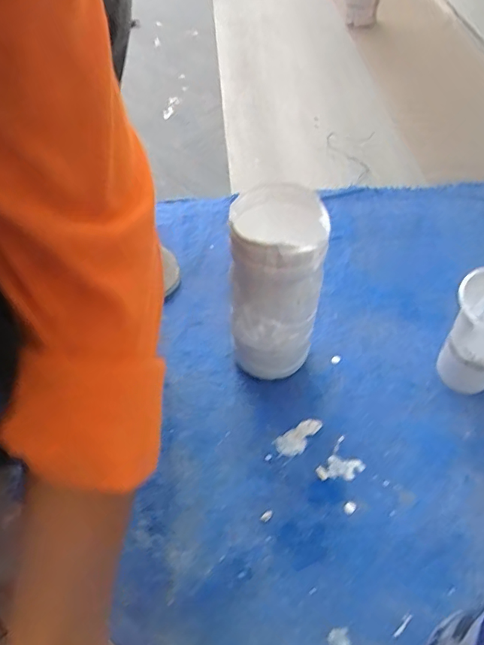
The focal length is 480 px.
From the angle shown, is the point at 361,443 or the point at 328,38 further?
the point at 328,38

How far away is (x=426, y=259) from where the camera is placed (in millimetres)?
647

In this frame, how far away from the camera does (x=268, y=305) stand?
406 mm

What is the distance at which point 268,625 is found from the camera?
1.255 feet

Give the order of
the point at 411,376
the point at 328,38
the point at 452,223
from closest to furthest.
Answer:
the point at 411,376 → the point at 452,223 → the point at 328,38

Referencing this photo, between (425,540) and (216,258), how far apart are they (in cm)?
39.6

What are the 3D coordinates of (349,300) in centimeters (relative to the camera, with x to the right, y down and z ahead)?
(13.0, -2.7, 58.4)

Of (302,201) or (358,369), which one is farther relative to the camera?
(358,369)

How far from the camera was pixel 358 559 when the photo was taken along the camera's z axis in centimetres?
40.9

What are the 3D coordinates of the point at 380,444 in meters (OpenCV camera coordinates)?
(0.137, 0.121, 0.475)

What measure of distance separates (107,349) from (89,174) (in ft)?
0.266

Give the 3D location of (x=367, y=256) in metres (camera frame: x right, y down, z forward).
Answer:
(0.165, -0.086, 0.631)

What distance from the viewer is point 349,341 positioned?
55.1 centimetres

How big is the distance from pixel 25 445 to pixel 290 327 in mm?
253

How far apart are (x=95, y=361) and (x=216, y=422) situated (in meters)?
0.266

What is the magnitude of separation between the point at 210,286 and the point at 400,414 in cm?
27.0

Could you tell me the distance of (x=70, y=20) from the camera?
0.655 feet

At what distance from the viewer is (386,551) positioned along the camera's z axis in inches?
16.34

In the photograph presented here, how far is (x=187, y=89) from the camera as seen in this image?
3.103ft

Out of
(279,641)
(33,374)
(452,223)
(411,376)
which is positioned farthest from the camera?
(452,223)

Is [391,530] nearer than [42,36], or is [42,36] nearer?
[42,36]

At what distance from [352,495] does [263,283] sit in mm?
214

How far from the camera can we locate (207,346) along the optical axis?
1.799 feet
